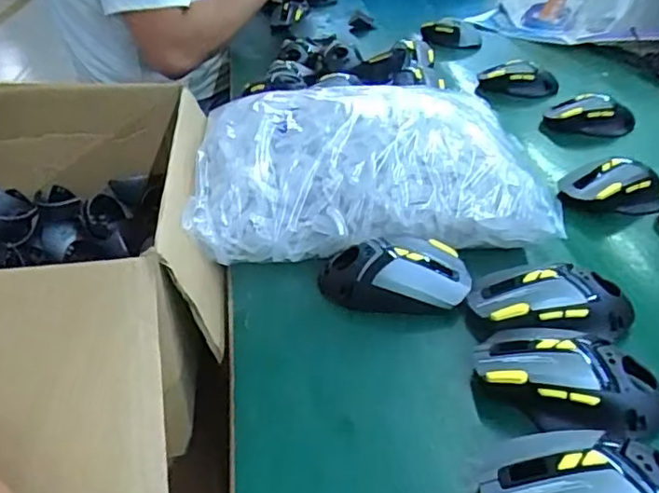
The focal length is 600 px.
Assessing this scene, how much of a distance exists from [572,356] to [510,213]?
15.9 cm

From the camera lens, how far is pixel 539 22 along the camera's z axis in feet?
3.731

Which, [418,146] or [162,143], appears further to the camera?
[162,143]

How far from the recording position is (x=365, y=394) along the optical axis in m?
0.402

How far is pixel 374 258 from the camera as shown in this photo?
471 millimetres

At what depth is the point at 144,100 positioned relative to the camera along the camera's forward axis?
0.662m

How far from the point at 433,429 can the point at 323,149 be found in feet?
0.860

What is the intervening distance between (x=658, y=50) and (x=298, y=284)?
0.813 meters

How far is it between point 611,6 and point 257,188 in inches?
34.31

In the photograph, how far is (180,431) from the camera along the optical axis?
48.5 centimetres

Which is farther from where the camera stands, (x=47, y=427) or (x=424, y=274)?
(x=424, y=274)

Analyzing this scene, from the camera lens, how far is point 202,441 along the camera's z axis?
1.712 ft

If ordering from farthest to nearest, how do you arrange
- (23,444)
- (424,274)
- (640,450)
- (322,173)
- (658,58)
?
(658,58), (322,173), (424,274), (23,444), (640,450)

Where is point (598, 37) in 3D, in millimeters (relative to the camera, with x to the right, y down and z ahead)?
(468, -363, 1039)

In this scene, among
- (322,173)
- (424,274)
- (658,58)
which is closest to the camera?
(424,274)

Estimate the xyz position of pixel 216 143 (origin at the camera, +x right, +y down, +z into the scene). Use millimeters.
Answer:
(-103, -95, 550)

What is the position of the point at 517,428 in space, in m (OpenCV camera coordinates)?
(0.116, 0.112, 0.368)

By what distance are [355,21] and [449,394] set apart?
899 mm

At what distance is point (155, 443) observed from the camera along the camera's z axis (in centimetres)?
38.1

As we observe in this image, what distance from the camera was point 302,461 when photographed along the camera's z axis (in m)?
0.363

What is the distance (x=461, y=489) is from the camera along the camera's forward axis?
0.342 metres

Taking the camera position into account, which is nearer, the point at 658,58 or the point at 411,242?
the point at 411,242

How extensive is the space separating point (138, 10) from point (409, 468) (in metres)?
0.889
